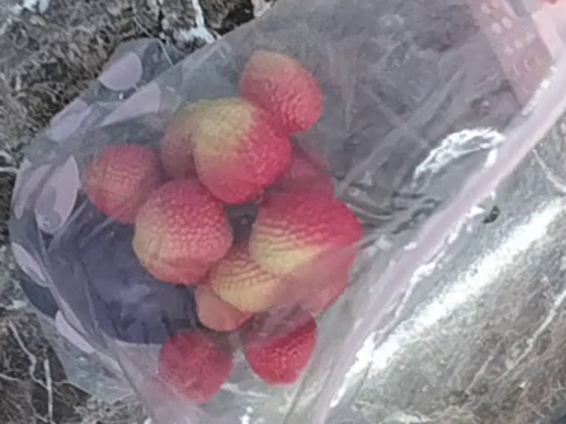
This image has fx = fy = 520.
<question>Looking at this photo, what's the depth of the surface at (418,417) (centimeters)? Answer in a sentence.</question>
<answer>It's 33.0 cm away.</answer>
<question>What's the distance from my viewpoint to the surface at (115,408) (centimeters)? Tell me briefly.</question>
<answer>Around 31.6 cm.</answer>
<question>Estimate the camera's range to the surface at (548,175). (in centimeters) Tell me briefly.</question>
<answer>Roughly 32.7 cm.</answer>
